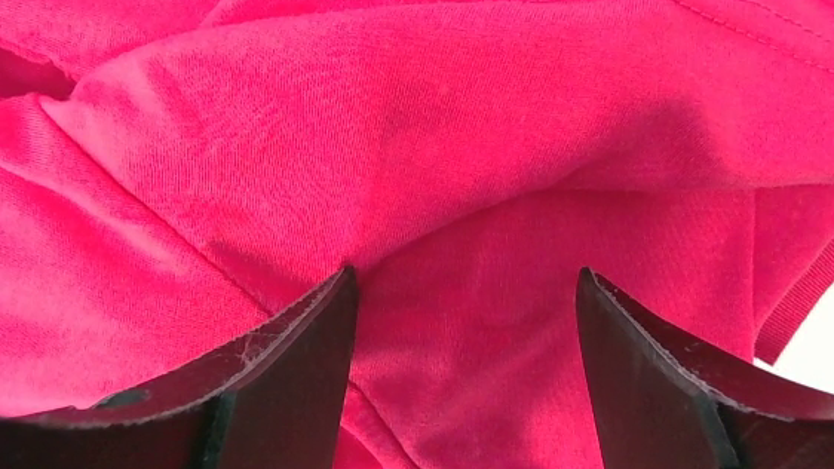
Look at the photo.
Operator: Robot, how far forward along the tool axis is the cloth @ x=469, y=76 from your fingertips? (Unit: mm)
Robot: 25 millimeters
